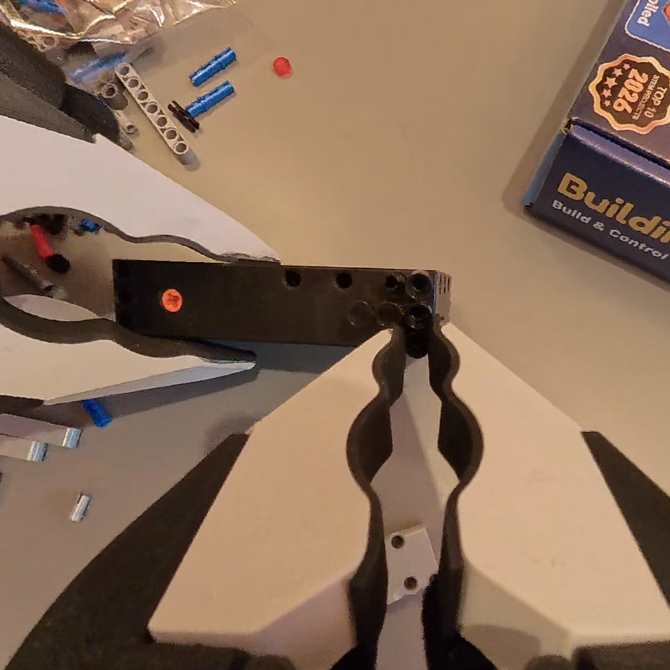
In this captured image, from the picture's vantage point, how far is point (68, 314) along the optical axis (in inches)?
8.25

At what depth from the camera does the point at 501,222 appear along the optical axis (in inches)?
9.41

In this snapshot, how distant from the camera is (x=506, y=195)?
242 millimetres

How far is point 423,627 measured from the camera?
0.647ft

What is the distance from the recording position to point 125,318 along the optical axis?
190 mm

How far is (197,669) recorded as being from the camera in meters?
0.060

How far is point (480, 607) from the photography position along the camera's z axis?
65 millimetres
